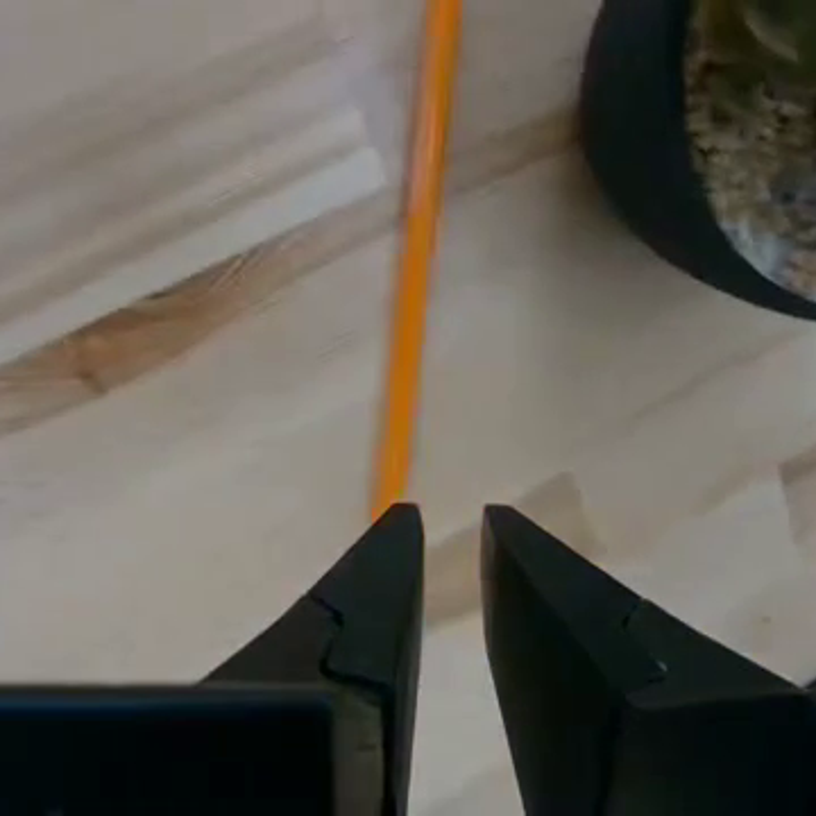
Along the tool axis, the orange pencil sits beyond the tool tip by 8.5 centimetres.
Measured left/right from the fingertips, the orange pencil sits 0.8 centimetres to the left.
